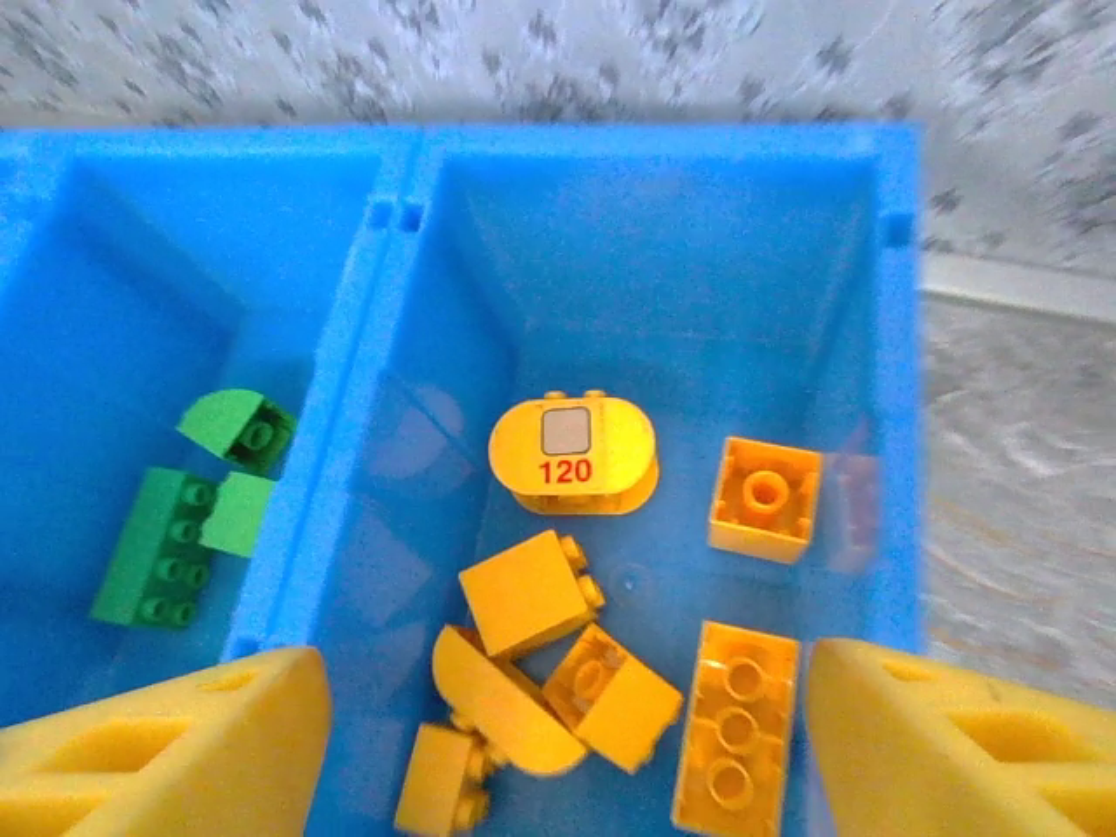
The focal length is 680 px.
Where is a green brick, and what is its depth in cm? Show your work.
Location: (157, 576)
Endpoints: (138, 624), (196, 476)
Size in the image = √((196 − 138)² + (624 − 476)²) = 159 px
Real size ≈ 6.2 cm
Depth = focal length × real size ÷ size in the image = 680 × 6.2 ÷ 159 = 26.5 cm
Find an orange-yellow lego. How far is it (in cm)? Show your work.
Location: (729, 783)
Endpoints: (687, 725), (789, 738)
Size in the image = √((789 − 687)² + (738 − 725)²) = 103 px
Real size ≈ 3.2 cm
Depth = focal length × real size ÷ size in the image = 680 × 3.2 ÷ 103 = 21.1 cm
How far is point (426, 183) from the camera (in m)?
0.216
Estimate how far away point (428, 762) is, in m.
0.227
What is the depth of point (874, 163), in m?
0.191
